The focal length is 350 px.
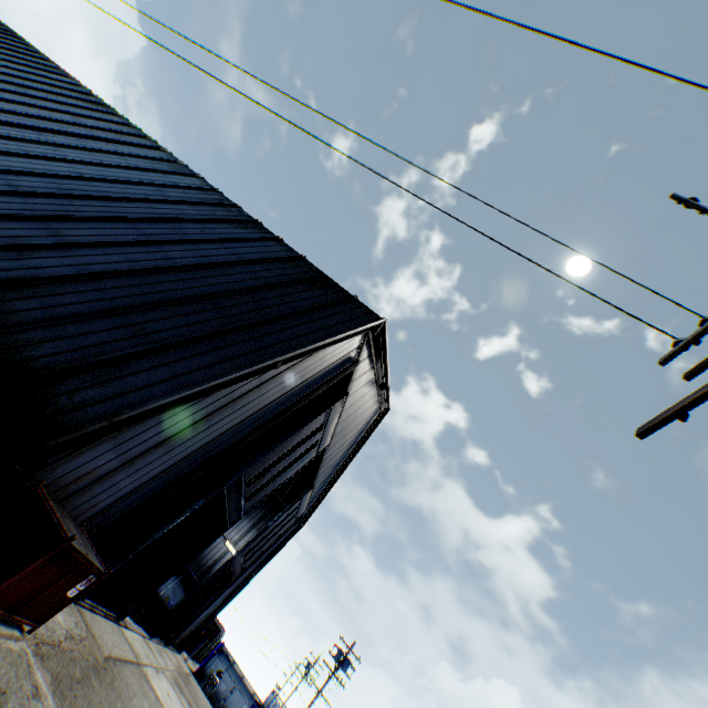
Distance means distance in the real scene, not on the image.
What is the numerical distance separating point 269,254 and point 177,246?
10.3ft

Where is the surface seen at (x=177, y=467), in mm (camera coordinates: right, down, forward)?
(-4599, 2955, 9227)

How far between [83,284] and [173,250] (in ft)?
10.2

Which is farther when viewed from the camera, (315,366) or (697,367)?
(315,366)

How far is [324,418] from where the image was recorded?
15414 mm

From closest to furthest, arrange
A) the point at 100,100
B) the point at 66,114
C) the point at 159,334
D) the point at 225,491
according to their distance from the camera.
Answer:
the point at 159,334
the point at 225,491
the point at 66,114
the point at 100,100

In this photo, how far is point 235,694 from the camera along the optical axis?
3044 centimetres

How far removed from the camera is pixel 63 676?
591cm

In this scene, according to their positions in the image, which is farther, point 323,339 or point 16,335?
point 323,339

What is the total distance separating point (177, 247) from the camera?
36.4 ft

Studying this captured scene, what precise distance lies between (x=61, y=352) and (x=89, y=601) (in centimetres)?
773

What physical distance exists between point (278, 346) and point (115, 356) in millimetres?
3555

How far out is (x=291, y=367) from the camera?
10.4 meters

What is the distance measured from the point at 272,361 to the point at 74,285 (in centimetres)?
479

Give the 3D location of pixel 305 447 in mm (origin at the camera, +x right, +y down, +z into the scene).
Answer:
(-2183, 4242, 16062)

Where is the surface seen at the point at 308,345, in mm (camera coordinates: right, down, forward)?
(-1241, -224, 9570)

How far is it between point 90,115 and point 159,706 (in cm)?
2421

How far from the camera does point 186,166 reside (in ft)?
55.6

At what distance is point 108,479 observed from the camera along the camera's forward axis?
295 inches

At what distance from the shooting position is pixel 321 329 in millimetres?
10656

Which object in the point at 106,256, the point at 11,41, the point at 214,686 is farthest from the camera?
the point at 214,686

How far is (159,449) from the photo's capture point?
26.7ft
